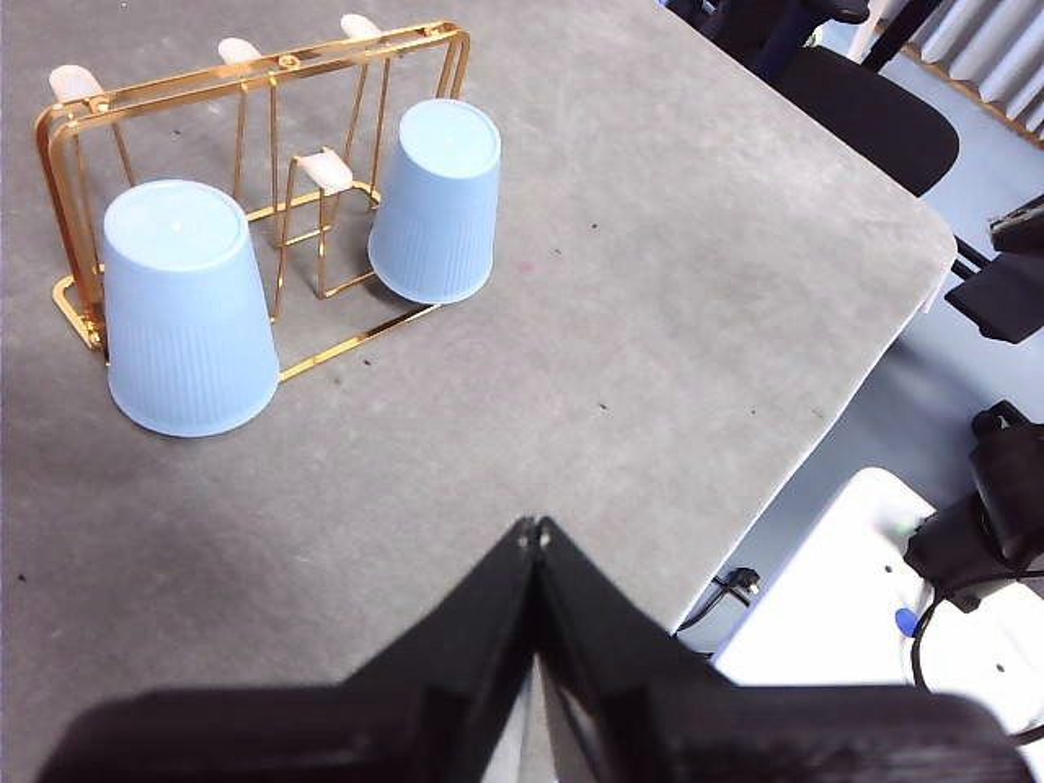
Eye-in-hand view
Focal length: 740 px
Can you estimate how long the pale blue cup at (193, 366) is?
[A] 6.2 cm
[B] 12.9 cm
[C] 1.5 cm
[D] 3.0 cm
B
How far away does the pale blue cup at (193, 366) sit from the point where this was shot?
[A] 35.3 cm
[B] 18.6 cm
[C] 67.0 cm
A
